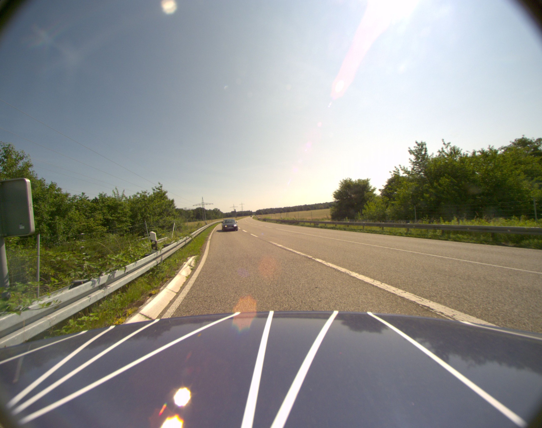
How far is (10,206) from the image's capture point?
2.46 m

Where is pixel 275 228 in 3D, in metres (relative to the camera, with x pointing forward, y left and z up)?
(26.34, -0.41, -1.69)

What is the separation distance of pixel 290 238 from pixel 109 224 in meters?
11.7

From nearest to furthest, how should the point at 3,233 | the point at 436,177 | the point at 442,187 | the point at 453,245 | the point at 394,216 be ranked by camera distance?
1. the point at 3,233
2. the point at 453,245
3. the point at 442,187
4. the point at 436,177
5. the point at 394,216

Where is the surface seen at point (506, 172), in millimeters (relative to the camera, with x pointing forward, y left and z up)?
(15771, -19464, 3593)

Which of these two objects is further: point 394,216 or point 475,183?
point 394,216

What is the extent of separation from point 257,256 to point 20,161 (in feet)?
37.3

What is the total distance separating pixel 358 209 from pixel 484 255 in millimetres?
22301

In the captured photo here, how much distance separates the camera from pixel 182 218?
2367 cm

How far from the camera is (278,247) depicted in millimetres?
10123

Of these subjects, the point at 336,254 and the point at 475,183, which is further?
the point at 475,183

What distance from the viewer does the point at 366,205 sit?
28.8m

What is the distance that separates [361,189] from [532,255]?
23.7 m

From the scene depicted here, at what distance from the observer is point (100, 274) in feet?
9.13

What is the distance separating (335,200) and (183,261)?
30268 mm

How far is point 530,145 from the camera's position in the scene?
21.3 metres

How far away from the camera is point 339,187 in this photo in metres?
33.3

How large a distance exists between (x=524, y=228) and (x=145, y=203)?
25666 millimetres

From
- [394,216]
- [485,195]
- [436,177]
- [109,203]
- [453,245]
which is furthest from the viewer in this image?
[394,216]

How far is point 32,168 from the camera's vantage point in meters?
8.71

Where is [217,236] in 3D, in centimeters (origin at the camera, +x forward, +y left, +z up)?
(1709, 492, -184)

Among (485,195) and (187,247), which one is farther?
(485,195)

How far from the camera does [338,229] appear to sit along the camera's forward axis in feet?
61.5
